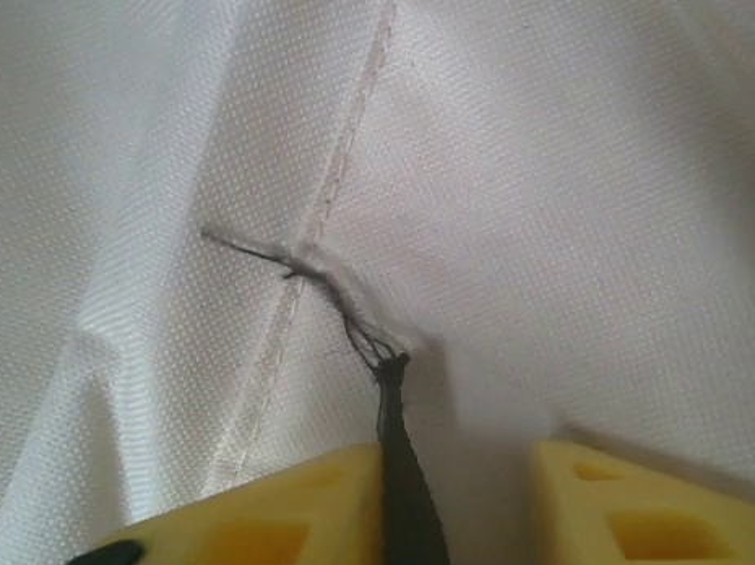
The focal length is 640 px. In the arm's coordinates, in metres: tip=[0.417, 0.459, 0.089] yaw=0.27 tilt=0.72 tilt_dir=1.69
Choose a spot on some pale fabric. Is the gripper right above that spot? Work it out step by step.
Pale fabric: at (614, 111)
Spot straight below the gripper: (456, 476)
Error right in the image ≈ 0.022 m
Error up in the image ≈ 0.051 m
Image right, in the arm's axes = (cos(yaw), sin(yaw)) = (cos(0.27), sin(0.27)) = (0.964, 0.267)
Image up, in the arm's axes = (-sin(yaw), cos(yaw)) = (-0.267, 0.964)
Move = error right × image right + error up × image up = 0.022 × (0.964, 0.267) + 0.051 × (-0.267, 0.964) = (0.008, 0.055) m
New position = tip + move = (0.417, 0.459) + (0.008, 0.055) = (0.425, 0.514) m
Distance to move = √(0.008² + 0.055²) = 0.056 m
Lined up (within 0.02 m)? 0.056 ≥ 0.02, so no
